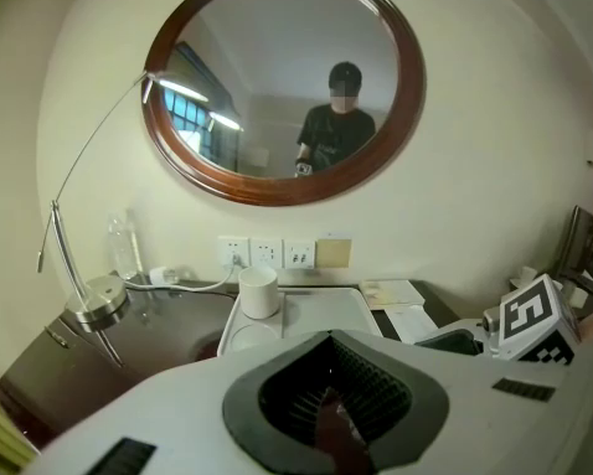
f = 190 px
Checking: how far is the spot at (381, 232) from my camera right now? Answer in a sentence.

The z-distance from the camera to the spot at (381, 232) is 52.6 cm.

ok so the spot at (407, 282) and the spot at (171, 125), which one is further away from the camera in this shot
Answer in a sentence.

In terms of distance to the camera, between the spot at (407, 282) and the spot at (171, 125) the larger belongs to the spot at (407, 282).

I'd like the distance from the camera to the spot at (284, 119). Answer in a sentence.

Looking through the camera, the spot at (284, 119) is about 42.9 cm away.

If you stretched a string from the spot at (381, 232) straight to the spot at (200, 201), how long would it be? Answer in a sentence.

distance from the spot at (381, 232) to the spot at (200, 201) is roughly 53.4 cm

